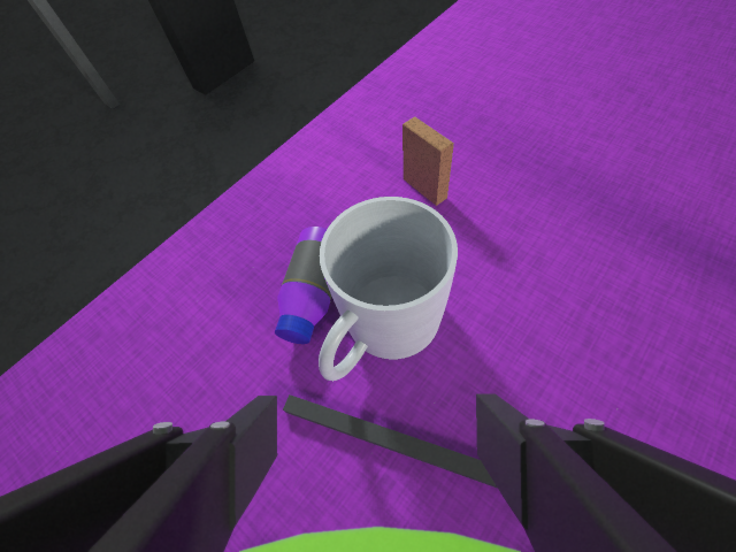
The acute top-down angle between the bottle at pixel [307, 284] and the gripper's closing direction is 78°.
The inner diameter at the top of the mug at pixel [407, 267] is 0.086 metres.
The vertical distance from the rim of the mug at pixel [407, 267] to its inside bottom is 0.100 metres.
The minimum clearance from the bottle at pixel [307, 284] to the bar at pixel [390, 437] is 0.043 metres.
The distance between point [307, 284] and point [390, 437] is 0.135 metres.
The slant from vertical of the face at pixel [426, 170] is 0°.
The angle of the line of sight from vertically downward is 31°.
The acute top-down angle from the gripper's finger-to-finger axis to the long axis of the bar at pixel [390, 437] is 19°.
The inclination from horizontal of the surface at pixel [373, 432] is 0°.
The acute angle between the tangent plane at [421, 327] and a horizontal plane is 88°.
